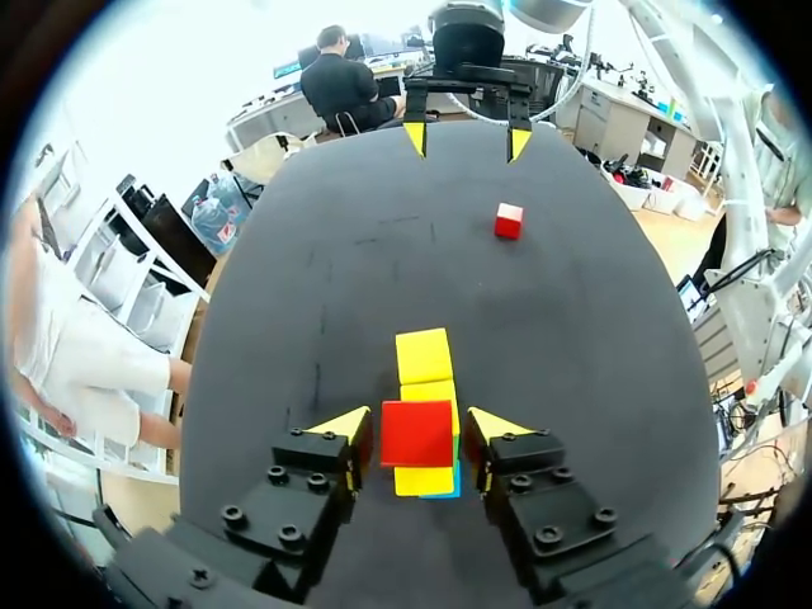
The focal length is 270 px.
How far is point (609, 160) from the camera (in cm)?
128.7
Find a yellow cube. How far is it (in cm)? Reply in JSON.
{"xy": [424, 354], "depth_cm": 15.3}
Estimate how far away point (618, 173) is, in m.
1.261
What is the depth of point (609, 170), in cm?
127.9
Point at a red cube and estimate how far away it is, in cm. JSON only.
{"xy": [509, 215], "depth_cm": 28.9}
